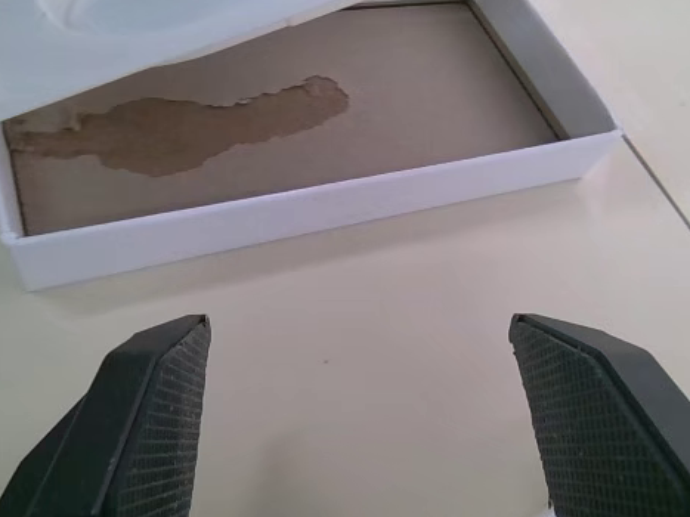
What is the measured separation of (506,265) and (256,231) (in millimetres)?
78

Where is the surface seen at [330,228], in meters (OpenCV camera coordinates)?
(-0.005, -0.009, 0.174)

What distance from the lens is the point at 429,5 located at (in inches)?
9.96

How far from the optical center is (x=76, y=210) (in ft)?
0.509

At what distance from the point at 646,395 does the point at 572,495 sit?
0.066 feet

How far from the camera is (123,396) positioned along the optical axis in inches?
2.62

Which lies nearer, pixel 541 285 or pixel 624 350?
pixel 624 350

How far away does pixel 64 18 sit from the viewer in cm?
16.0

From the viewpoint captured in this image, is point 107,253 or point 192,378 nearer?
point 192,378

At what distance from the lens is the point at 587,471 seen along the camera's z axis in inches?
2.97

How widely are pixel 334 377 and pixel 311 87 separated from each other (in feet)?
0.354

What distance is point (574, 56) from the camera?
0.843ft

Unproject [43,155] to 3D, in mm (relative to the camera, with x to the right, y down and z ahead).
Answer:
(-86, -30, 163)

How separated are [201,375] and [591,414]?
0.058 m

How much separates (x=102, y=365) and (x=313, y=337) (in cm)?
8.4

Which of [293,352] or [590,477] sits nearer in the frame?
[590,477]

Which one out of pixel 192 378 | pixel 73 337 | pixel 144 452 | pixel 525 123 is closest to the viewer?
pixel 144 452

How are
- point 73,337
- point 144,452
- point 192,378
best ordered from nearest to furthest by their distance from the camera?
point 144,452 → point 192,378 → point 73,337

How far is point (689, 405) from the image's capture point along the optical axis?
2.68 inches

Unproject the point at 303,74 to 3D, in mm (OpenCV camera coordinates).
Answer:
(-15, -65, 209)

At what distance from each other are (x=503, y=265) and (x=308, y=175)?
0.066 metres

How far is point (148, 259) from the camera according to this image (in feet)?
0.495

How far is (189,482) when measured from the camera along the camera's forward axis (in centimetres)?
8.2
